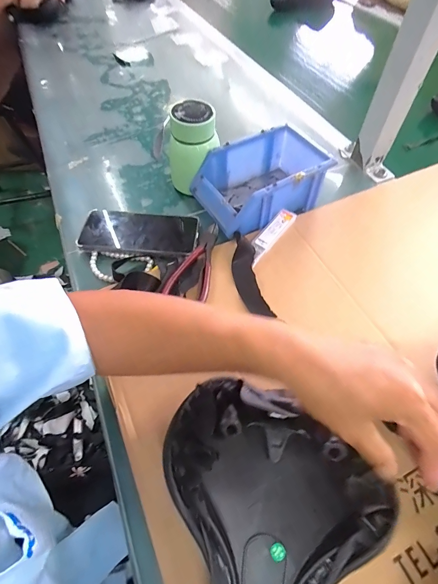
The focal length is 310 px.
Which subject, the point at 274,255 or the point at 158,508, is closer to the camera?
the point at 158,508

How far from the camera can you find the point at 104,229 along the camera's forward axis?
1.450ft

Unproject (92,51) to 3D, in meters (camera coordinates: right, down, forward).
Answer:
(-0.363, -0.689, 0.883)

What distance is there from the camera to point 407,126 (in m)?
0.692

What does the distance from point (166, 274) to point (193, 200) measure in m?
0.174

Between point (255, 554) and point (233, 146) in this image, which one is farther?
point (233, 146)

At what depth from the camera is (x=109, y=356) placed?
0.848 ft

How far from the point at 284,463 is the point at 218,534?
0.071m

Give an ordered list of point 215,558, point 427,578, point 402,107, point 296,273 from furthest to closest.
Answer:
1. point 402,107
2. point 296,273
3. point 427,578
4. point 215,558

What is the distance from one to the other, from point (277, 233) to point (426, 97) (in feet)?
1.794

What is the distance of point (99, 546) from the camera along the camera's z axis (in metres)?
0.361

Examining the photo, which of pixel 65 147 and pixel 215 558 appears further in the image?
pixel 65 147

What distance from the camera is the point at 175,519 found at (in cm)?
30.3

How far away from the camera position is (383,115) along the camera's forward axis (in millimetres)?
468

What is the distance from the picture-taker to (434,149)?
61.4cm

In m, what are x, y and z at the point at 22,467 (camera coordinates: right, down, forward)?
(-0.163, 0.145, 0.256)

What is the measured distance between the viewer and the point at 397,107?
0.456 m

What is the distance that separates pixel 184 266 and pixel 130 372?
169mm

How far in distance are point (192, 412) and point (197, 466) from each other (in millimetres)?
42

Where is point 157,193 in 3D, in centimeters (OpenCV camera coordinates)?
(-10.3, -16.3, 51.3)

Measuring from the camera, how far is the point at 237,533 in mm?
226

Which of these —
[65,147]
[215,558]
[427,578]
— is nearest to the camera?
[215,558]

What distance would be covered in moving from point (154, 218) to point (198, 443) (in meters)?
0.329
